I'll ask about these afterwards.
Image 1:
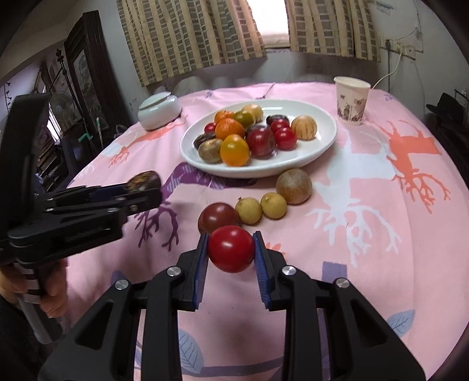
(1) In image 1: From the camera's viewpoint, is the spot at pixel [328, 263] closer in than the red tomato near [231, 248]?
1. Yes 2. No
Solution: 2. No
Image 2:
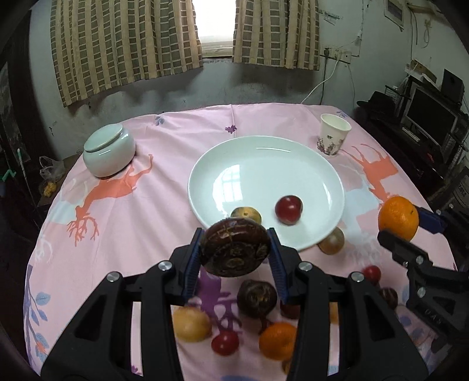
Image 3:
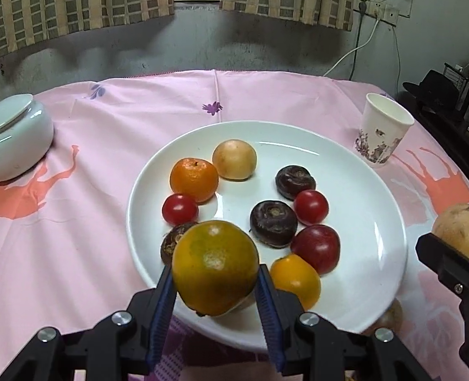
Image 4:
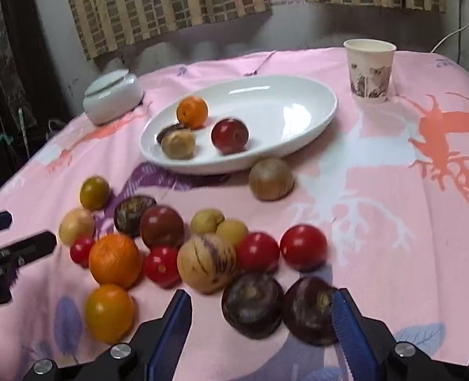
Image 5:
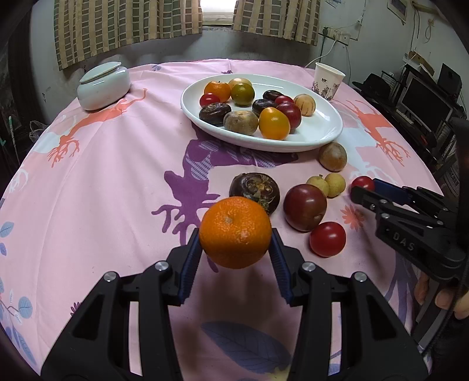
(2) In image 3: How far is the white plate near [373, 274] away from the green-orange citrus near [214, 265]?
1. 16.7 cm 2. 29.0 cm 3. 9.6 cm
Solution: 1. 16.7 cm
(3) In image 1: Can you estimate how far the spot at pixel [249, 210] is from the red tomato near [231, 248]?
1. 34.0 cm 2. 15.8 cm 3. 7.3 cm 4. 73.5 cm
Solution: 3. 7.3 cm
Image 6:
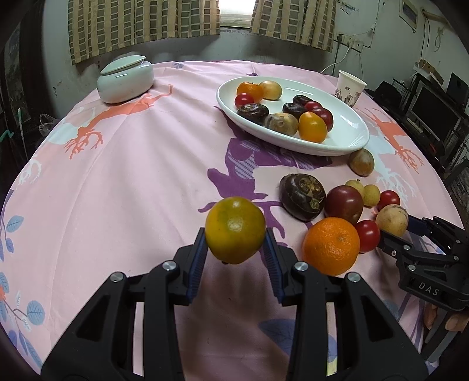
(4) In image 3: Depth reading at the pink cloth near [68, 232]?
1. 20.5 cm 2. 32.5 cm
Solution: 1. 20.5 cm
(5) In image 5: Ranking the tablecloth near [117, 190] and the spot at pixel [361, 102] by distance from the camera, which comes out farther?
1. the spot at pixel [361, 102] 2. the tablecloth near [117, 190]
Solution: 1. the spot at pixel [361, 102]
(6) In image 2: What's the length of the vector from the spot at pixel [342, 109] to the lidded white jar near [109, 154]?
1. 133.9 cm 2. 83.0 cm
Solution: 1. 133.9 cm
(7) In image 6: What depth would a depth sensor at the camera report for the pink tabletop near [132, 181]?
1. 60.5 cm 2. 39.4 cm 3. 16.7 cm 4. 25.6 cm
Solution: 3. 16.7 cm
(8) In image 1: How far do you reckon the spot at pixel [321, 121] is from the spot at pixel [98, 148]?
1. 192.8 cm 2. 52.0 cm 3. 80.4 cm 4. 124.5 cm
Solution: 1. 192.8 cm
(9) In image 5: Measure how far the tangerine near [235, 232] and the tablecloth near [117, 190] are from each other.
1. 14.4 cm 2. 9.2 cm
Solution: 1. 14.4 cm
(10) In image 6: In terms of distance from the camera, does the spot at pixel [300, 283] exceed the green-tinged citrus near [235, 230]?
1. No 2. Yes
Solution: 1. No
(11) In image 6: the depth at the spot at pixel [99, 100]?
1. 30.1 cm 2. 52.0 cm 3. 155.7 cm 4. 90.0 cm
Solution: 1. 30.1 cm
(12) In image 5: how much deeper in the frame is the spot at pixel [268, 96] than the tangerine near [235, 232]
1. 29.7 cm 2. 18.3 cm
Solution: 2. 18.3 cm
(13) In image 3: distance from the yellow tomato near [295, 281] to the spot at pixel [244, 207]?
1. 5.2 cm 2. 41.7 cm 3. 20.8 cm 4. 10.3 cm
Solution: 4. 10.3 cm
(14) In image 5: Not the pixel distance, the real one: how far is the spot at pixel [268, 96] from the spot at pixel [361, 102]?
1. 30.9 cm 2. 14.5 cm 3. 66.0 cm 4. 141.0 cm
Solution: 1. 30.9 cm
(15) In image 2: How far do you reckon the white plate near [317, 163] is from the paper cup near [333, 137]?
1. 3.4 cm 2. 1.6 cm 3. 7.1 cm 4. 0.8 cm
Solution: 3. 7.1 cm
